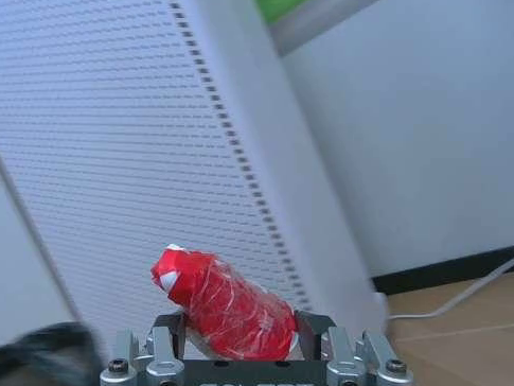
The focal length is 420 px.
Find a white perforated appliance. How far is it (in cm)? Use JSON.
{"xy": [131, 98], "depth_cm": 65.4}
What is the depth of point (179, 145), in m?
0.64
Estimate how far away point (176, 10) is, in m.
0.58
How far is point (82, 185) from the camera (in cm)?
76.5
